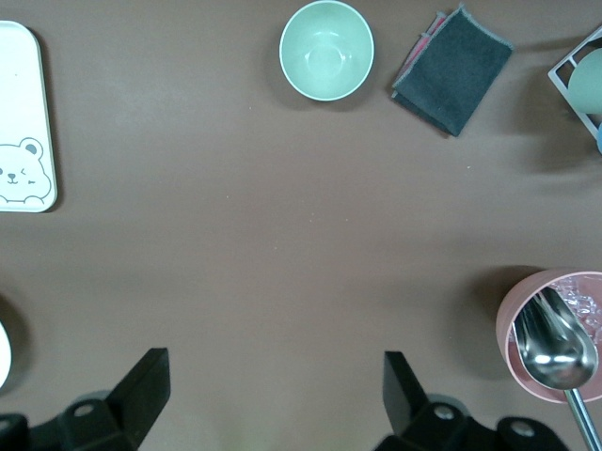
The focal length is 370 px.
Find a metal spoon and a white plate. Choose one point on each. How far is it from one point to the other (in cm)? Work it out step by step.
Metal spoon: pixel (557, 349), depth: about 51.5 cm
White plate: pixel (28, 178), depth: about 54.8 cm
Gap in the image plane: about 81.9 cm
Depth gap = 54.8 - 51.5 = 3.3 cm
Total distance = sqrt(gap in the image plane^2 + depth gap^2) = sqrt(81.9^2 + 3.3^2) = 82.0 cm
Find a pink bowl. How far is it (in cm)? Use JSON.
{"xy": [536, 282], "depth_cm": 49.4}
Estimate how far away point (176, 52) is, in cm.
50.9
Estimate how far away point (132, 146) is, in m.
0.537
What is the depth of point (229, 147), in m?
0.533
